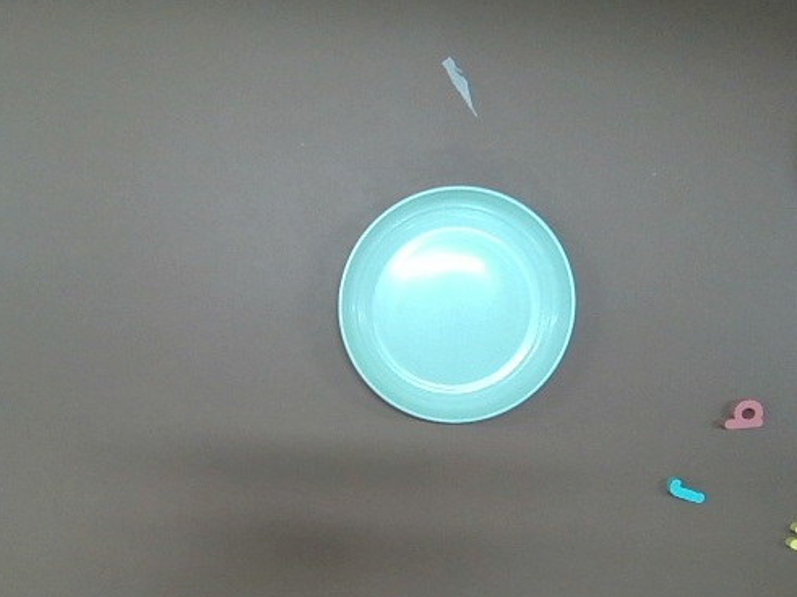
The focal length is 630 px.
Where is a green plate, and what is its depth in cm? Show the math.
Pixel: (455, 304)
Endpoints: (372, 389), (541, 219)
Apparent span = √((541 − 372)² + (389 − 219)²) = 240 px
Real span ≈ 19.9 cm
Distance = focal length × real span ÷ apparent span = 630 × 19.9 ÷ 240 = 52.2 cm
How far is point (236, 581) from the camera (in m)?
0.59
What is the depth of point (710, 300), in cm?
54.1
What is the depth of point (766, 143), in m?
0.52
